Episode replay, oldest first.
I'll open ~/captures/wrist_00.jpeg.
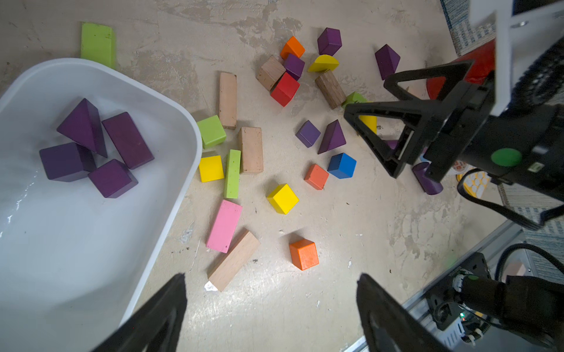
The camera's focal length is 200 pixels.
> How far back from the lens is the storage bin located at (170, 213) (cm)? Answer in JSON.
{"value_cm": 19.4}
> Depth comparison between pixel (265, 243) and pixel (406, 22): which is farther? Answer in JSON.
{"value": "pixel (406, 22)"}
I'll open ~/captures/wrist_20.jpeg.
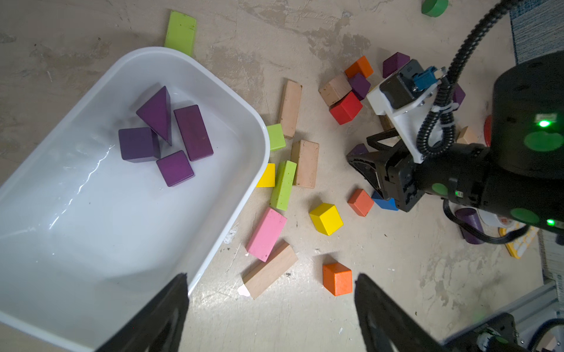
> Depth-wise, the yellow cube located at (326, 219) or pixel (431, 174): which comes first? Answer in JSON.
{"value": "pixel (431, 174)"}
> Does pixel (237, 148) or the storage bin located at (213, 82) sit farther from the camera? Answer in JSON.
{"value": "pixel (237, 148)"}
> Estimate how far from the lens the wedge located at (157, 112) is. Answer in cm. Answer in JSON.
{"value_cm": 20.9}
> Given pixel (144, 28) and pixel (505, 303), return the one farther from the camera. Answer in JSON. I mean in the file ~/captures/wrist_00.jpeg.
{"value": "pixel (505, 303)"}
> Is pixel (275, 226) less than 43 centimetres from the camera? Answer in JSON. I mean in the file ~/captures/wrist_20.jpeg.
{"value": true}
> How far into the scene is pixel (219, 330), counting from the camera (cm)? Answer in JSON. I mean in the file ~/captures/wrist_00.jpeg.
{"value_cm": 25.3}
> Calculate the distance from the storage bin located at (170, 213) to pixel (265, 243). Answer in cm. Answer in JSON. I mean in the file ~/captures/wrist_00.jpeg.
{"value_cm": 14.2}
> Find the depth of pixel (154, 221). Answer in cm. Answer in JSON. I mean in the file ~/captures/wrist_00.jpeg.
{"value_cm": 24.1}
